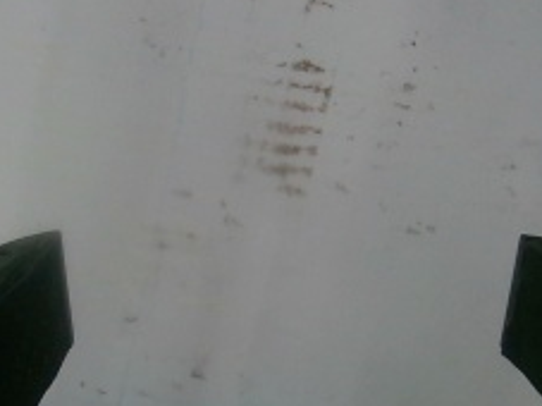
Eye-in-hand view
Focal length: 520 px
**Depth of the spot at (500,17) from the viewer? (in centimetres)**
28.0 centimetres

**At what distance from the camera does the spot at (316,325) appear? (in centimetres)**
29.1 centimetres

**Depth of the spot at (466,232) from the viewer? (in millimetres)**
287 millimetres

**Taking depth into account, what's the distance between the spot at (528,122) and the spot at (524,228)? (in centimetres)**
5.6 centimetres

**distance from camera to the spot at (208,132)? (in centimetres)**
28.5 centimetres

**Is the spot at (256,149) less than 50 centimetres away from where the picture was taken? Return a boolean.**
true

